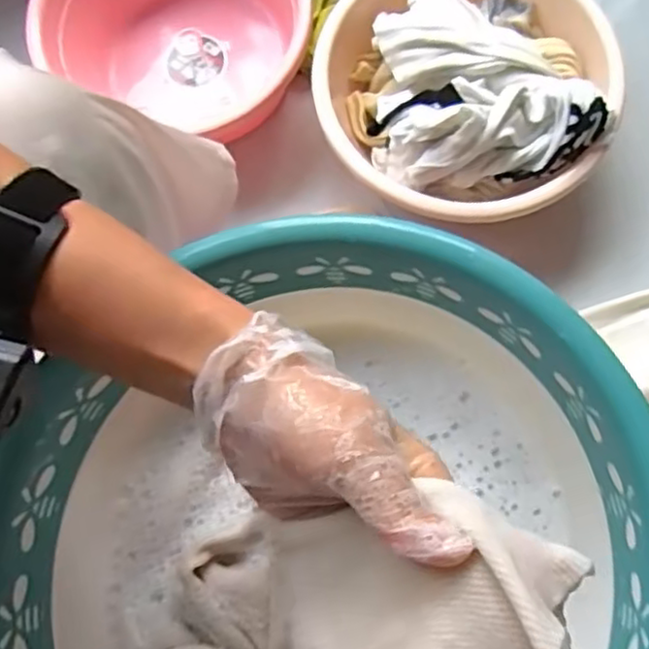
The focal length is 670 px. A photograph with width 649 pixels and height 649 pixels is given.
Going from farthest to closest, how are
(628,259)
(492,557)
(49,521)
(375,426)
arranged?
1. (628,259)
2. (49,521)
3. (375,426)
4. (492,557)

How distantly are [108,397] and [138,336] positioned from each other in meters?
0.166

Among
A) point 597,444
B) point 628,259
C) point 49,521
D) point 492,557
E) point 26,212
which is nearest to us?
point 492,557

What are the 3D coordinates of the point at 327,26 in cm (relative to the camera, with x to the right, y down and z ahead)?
(0.3, -32.6, 71.9)

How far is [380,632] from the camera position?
25.1 centimetres

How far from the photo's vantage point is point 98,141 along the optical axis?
1.163 feet

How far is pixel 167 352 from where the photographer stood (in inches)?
11.03

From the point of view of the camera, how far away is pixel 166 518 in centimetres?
44.8

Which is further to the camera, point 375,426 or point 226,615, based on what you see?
point 226,615

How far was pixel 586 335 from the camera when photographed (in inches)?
14.06

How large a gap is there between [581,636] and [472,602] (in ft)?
0.710

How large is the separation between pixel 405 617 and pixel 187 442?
24.7 centimetres

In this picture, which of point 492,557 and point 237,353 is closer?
point 492,557

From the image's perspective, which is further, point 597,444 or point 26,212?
point 597,444

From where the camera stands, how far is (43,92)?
0.340m

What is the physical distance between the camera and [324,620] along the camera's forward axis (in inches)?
10.70

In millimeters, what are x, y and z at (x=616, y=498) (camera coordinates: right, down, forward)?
(164, 97, 369)

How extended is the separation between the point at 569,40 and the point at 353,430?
66.6 cm

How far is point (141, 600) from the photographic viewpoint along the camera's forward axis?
0.445m

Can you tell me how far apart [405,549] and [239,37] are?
2.684 feet

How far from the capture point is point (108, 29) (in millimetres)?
869

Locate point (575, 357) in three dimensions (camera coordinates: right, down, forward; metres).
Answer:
(0.140, 0.018, 0.365)

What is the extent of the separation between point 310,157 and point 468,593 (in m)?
0.708
